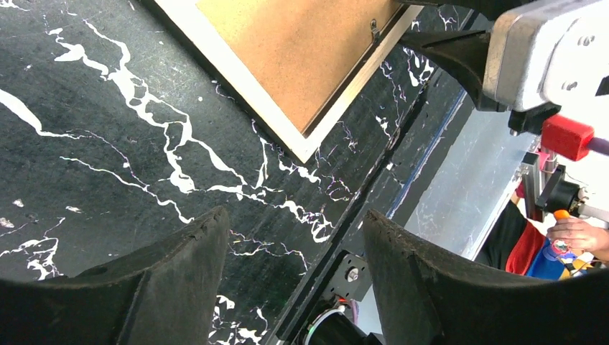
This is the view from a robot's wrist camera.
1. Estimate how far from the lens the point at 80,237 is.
About 18.3 centimeters.
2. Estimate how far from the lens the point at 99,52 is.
About 15.9 centimeters.
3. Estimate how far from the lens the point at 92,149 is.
About 17.2 centimeters.
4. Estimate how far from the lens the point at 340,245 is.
About 37.1 centimeters.
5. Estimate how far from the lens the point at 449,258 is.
About 8.5 centimeters.
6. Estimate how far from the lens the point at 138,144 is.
About 18.7 centimeters.
